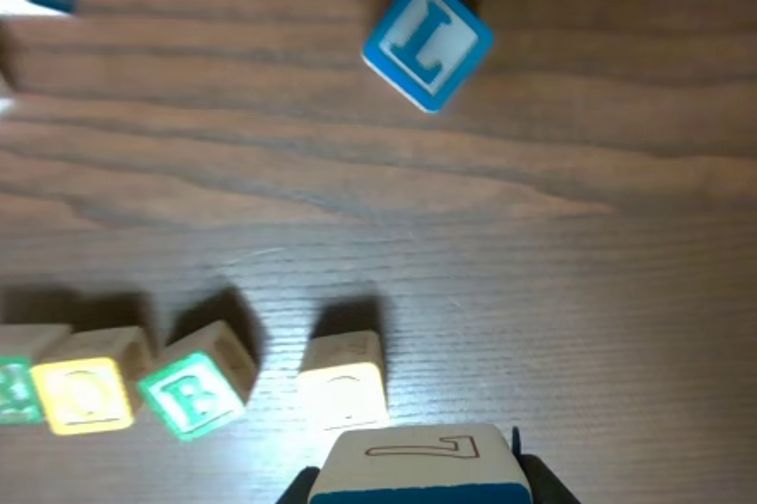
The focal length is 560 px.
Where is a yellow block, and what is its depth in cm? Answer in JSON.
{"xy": [79, 385], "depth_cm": 20.2}
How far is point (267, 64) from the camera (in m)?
0.20
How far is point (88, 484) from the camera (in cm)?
25.1
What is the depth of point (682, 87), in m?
0.20
